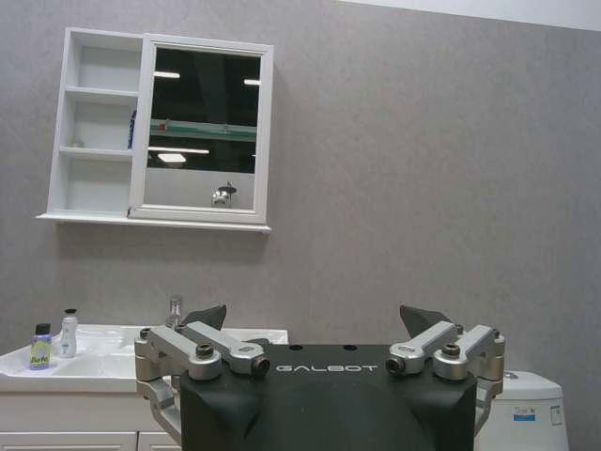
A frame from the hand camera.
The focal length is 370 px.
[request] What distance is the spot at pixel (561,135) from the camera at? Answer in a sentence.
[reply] The distance from the camera to the spot at pixel (561,135) is 1.51 metres.
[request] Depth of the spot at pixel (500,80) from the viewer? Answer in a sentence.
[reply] The scene depth at the spot at pixel (500,80) is 1.51 metres.
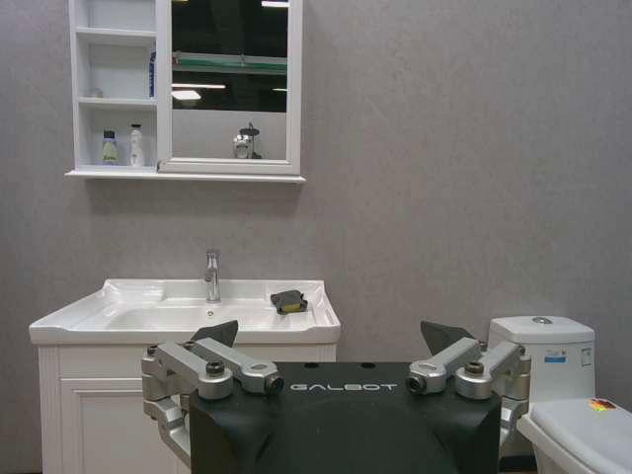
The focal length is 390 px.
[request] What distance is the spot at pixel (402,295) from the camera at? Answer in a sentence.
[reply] The distance from the camera to the spot at pixel (402,295) is 1.01 metres.
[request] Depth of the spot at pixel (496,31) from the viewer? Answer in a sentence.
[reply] The scene depth at the spot at pixel (496,31) is 0.92 metres.
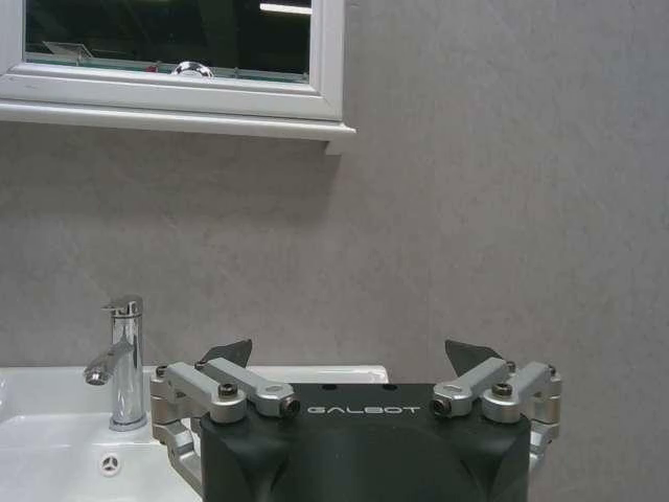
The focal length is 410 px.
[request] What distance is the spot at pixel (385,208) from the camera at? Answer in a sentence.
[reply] The distance from the camera to the spot at pixel (385,208) is 0.69 metres.
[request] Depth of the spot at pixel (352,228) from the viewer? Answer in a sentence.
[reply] The scene depth at the spot at pixel (352,228) is 0.68 metres.
